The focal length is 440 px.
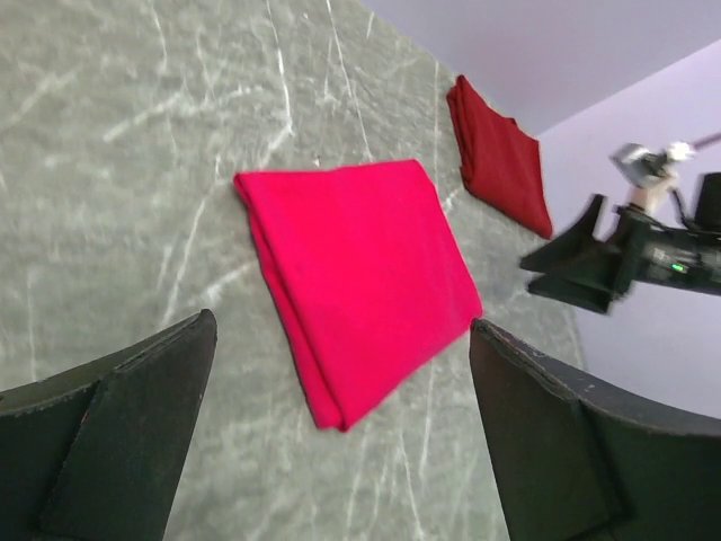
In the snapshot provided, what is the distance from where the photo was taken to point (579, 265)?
0.433 metres

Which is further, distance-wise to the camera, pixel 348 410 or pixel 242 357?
pixel 348 410

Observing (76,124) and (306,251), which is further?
(306,251)

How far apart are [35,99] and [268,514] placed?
318 millimetres

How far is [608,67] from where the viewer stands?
784 mm

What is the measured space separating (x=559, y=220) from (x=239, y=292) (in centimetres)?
75.0

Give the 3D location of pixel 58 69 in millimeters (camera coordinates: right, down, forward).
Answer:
(-205, -139, 296)

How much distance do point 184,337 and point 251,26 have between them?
16.45 inches

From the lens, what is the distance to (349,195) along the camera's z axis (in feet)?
1.418

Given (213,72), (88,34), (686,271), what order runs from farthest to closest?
(686,271) > (213,72) > (88,34)

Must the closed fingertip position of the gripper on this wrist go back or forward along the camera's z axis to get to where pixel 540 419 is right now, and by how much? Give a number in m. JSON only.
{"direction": "back", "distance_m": 0.058}

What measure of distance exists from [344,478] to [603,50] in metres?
0.796

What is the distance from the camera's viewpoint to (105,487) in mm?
86

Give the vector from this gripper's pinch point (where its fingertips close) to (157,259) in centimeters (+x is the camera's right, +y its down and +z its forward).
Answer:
(-13.5, -2.7, 15.7)

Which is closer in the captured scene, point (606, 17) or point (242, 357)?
point (242, 357)

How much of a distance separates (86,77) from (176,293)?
166mm

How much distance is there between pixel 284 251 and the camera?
35.4 centimetres

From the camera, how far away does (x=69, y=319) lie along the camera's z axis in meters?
0.260

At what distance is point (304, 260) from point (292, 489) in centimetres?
17.6

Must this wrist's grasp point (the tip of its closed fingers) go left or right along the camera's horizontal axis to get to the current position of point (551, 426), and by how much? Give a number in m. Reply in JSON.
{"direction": "right", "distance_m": 0.044}

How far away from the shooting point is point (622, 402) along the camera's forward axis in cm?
7.9

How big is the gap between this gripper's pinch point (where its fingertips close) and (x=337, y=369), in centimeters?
21.5

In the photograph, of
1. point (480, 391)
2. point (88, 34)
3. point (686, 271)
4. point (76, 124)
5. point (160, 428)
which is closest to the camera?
point (160, 428)

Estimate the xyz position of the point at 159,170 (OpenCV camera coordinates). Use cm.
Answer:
(-14.9, -7.6, 32.7)

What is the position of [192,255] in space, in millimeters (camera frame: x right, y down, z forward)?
(-123, -13, 326)

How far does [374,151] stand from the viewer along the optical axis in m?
0.524

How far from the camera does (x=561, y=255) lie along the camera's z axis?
1.681 feet
